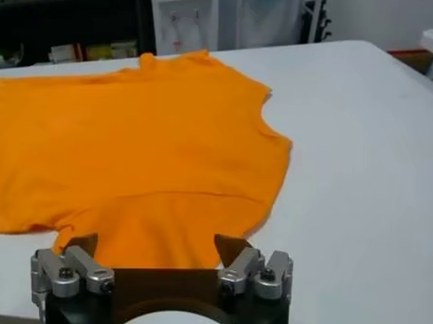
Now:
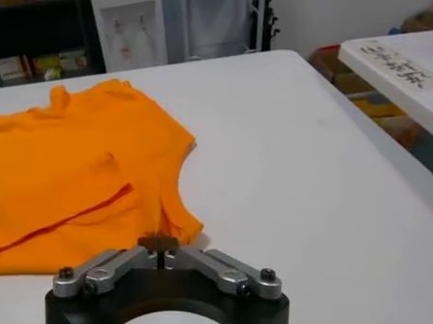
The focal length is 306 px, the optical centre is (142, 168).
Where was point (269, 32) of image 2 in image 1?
[320, 34]
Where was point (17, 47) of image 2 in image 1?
[75, 36]
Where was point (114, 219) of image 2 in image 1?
[226, 154]
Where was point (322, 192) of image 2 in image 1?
[409, 145]
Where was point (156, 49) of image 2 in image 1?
[207, 44]
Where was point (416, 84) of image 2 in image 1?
out of view
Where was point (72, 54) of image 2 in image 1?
[123, 45]
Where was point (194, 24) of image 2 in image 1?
[244, 23]
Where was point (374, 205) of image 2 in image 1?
out of view
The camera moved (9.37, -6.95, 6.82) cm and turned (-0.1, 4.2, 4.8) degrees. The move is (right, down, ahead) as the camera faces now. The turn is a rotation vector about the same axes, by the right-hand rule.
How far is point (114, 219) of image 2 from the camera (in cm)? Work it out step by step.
Match in image 1: (226, 154)
Lens distortion: small
Without the rotation = (226, 154) rotated by (0.1, -4.2, -4.8) degrees = (201, 148)
Parallax in x = 201 - 114 = 87 px
Pixels from centre = 201 - 142 = 59 px
Depth = (focal length × move right - pixels from centre × move ahead) / parallax = (306 × 9.37 - 59 × 6.82) / 87 = (2867.22 - 402.38) / 87 = 2464.84 / 87 = 28.3 cm
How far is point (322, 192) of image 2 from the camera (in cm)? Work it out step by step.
Match in image 1: (409, 145)
Lens distortion: small
Without the rotation = (409, 145) rotated by (0.1, -4.2, -4.8) degrees = (369, 126)
Parallax in y = 126 - 192 = -66 px
Pixels from centre = 126 - 168 = -42 px
Depth = (focal length × move down - pixels from centre × move ahead) / parallax = (306 × (-6.95) - (-42) × 6.82) / (-66) = (-2126.7 - (-286.44)) / (-66) = -1840.26 / (-66) = 27.9 cm
